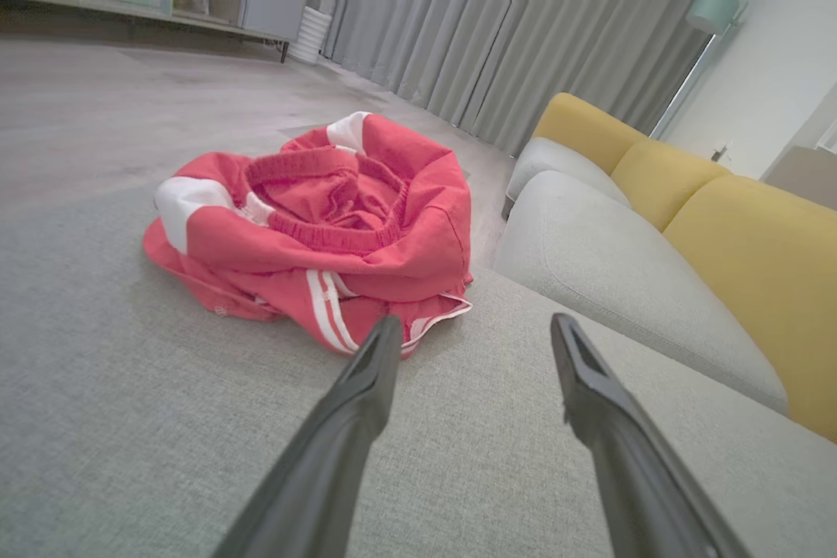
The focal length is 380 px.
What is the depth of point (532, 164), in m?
1.783
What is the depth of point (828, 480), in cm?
38.0
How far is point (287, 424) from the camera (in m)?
0.188
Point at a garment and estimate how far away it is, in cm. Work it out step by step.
Location: (314, 233)
Opposite edges: (149, 227), (469, 236)
Apparent size = sqrt((469 - 149)**2 + (236 - 227)**2) = 320 px
True size ~ 21.5 cm
Depth = focal length * true size / apparent size = 380 * 21.5 / 320 = 25.5 cm
